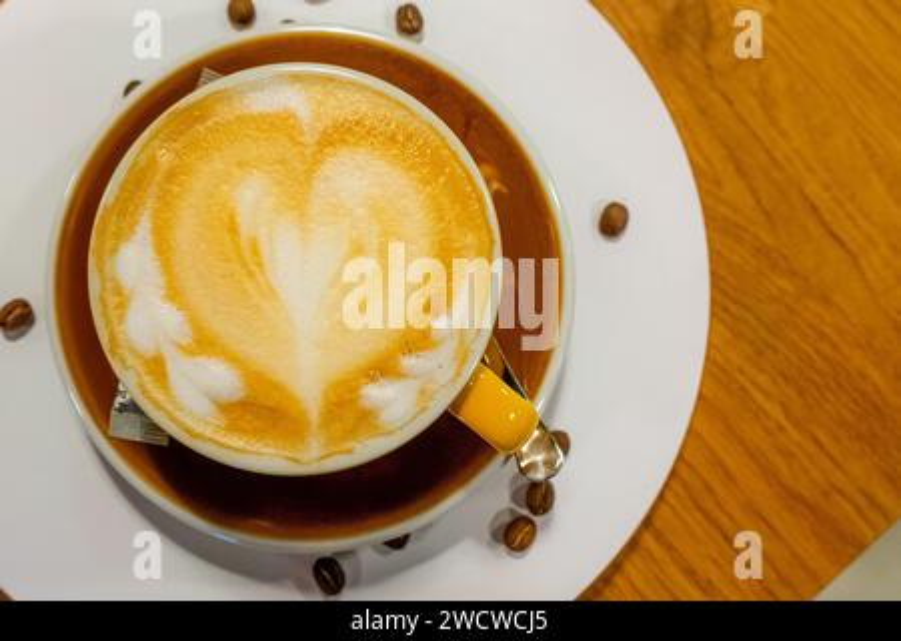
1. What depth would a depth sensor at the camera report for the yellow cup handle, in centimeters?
36.9 cm
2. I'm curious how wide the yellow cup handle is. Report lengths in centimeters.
1.5 cm
